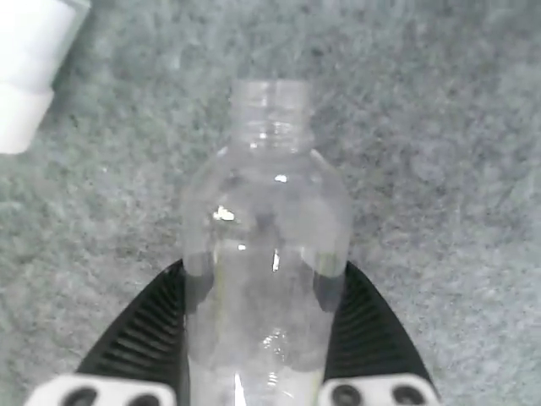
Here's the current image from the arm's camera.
Prompt: What's the distance to point 336,148 from the camera position? I need it in centimetres. A rough figure will do. Use a full sentence.
Response: As far as I can tell, point 336,148 is 12 cm from the camera.

Prompt: How far does the camera sit from point 20,241? I need it in centimetres. A rough figure will do. Tell me briefly.
Response: The distance between the lens and point 20,241 is 12 cm.

Prompt: What's the camera depth reading for point 345,59? I need it in centimetres. A rough figure will do. Tell me briefly.
Response: From the lens, point 345,59 is about 11 cm away.

Prompt: Check whether the distance from the camera to point 61,85 exceeds 4.4 cm.
Response: Yes.

